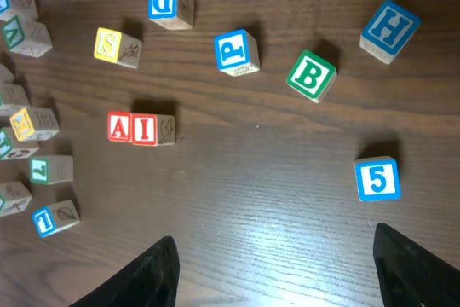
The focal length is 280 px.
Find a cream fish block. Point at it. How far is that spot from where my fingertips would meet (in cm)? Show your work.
Where the fingertips would meet: pixel (265, 253), depth ≈ 9.5 cm
Cream fish block: pixel (118, 48), depth ≈ 26.8 cm
Forward = object depth - fingertip depth = 26.8 - 9.5 = 17.3 cm
Right of the fingertips ≈ -14.4 cm
Down from the fingertips ≈ -13.6 cm
Straight-line distance = sqrt(forward^2 + right^2 + down^2) = sqrt(17.3^2 + (-14.4)^2 + (-13.6)^2) = 26.3 cm
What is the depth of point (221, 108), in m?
0.27
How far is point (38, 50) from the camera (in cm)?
32.6
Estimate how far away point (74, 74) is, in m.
0.32
